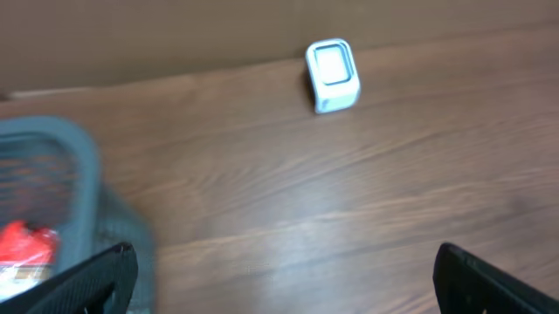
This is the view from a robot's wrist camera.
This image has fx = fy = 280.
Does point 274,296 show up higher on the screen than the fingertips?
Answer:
no
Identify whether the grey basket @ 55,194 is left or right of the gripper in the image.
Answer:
left
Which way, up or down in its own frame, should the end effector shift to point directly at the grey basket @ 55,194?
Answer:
down
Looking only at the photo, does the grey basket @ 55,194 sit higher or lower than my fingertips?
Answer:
higher
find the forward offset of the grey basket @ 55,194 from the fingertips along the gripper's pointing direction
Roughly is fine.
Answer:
24 centimeters
